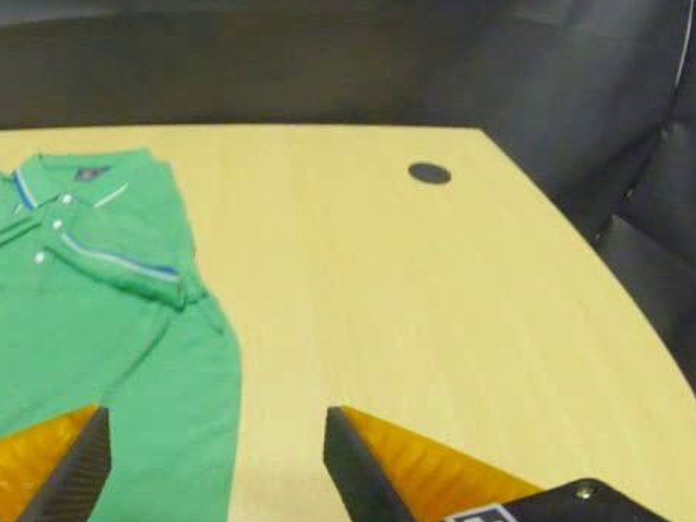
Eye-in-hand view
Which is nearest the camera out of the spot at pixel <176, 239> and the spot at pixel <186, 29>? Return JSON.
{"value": "spot at pixel <176, 239>"}
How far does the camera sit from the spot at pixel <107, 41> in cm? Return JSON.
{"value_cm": 51}
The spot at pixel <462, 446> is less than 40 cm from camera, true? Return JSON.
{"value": true}
